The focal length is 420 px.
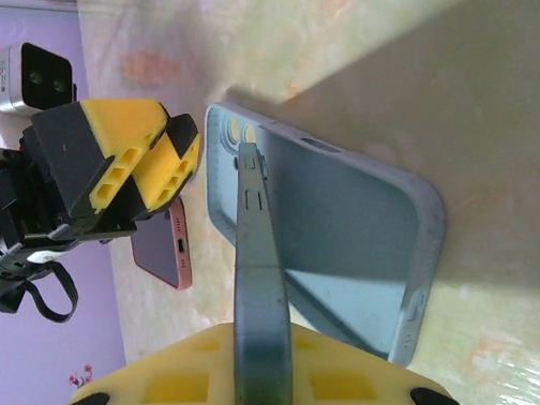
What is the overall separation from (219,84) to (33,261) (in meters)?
0.16

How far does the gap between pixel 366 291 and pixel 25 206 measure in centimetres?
18.0

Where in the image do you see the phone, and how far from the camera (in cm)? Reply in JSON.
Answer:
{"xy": [156, 248], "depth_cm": 35.9}

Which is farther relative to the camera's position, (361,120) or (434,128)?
(361,120)

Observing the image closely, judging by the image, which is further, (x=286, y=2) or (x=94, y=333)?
(x=94, y=333)

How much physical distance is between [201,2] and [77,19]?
0.63 meters

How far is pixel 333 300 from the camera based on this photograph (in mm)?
168

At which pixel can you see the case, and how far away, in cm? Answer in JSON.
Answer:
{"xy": [356, 212], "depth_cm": 15.0}

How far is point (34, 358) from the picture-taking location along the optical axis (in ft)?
2.23

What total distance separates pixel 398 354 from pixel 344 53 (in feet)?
0.34

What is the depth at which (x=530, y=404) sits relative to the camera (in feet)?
0.36

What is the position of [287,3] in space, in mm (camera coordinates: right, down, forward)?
(8, -84, 173)

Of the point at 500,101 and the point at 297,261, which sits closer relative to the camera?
the point at 500,101

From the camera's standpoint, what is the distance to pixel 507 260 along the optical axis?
4.35 inches

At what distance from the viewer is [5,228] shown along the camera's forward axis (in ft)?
0.69

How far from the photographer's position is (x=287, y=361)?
0.06 metres

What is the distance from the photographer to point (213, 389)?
67 mm

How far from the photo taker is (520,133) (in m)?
0.10

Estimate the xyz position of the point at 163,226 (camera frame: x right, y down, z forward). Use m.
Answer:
(-0.086, 0.019, 0.334)
